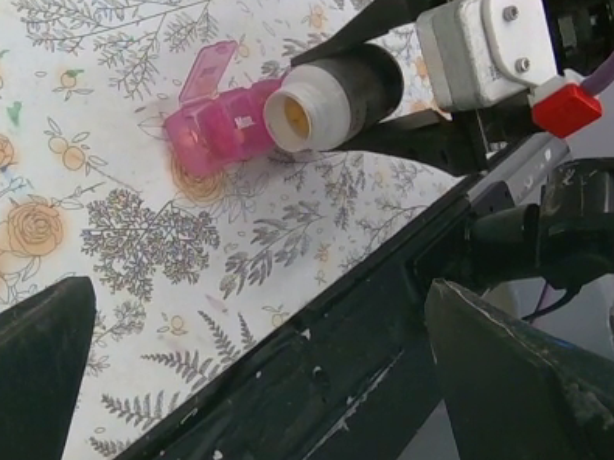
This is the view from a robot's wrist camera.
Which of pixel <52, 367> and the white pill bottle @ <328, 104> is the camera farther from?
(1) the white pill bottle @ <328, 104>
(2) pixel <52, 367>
1
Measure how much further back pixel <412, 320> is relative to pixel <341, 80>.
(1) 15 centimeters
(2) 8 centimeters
1
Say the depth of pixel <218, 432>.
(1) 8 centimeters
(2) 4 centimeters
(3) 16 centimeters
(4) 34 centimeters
4
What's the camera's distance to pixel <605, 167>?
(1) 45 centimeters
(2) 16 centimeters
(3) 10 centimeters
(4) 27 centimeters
1
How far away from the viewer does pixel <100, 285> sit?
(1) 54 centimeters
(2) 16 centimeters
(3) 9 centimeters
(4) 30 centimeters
4
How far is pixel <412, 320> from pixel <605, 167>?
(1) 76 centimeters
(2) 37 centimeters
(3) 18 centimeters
3
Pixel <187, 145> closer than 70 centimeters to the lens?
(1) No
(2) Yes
2
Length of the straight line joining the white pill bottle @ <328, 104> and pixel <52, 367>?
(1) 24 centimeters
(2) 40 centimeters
1
